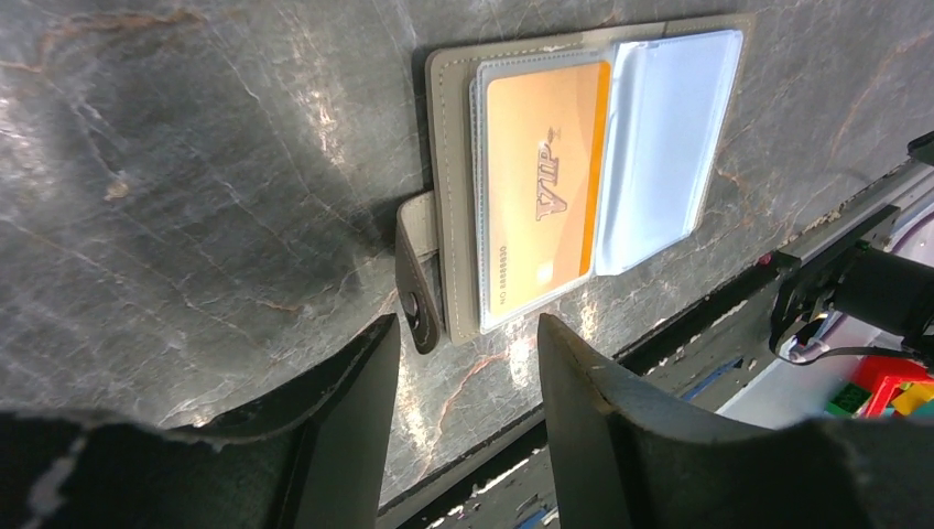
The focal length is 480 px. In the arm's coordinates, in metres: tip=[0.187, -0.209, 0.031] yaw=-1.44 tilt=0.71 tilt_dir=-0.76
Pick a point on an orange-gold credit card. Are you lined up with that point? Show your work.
Orange-gold credit card: at (546, 105)
Spot straight below the gripper: (426, 290)
Offset right in the picture ~ 0.041 m
Offset up in the picture ~ 0.060 m
Picture right, in the arm's axes = (cos(yaw), sin(yaw)) = (cos(-1.44), sin(-1.44)) = (0.130, -0.991)
Picture up, in the arm's axes = (-sin(yaw), cos(yaw)) = (0.991, 0.130)
Move = offset right * picture right + offset up * picture up = 0.041 * (0.130, -0.991) + 0.060 * (0.991, 0.130) = (0.065, -0.033) m
New position = tip + move = (0.187, -0.209) + (0.065, -0.033) = (0.252, -0.242) m
Length of the move = sqrt(0.065**2 + (-0.033)**2) = 0.073 m
Lined up (within 0.02 m)? 0.073 >= 0.02, so no
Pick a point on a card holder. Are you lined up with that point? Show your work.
Card holder: at (465, 68)
Spot straight below the gripper: (426, 290)
Offset right in the picture ~ 0.012 m
Offset up in the picture ~ 0.072 m
Picture right, in the arm's axes = (cos(yaw), sin(yaw)) = (cos(-1.44), sin(-1.44)) = (0.130, -0.991)
Picture up, in the arm's axes = (-sin(yaw), cos(yaw)) = (0.991, 0.130)
Move = offset right * picture right + offset up * picture up = 0.012 * (0.130, -0.991) + 0.072 * (0.991, 0.130) = (0.073, -0.003) m
New position = tip + move = (0.187, -0.209) + (0.073, -0.003) = (0.260, -0.212) m
Length of the move = sqrt(0.073**2 + (-0.003)**2) = 0.073 m
Lined up (within 0.02 m)? 0.073 >= 0.02, so no
